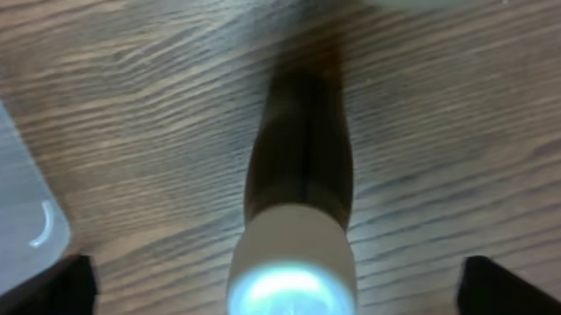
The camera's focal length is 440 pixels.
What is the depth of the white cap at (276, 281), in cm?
9.5
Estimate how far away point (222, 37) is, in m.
0.190
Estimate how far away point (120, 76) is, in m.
0.200
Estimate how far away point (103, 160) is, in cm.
21.7
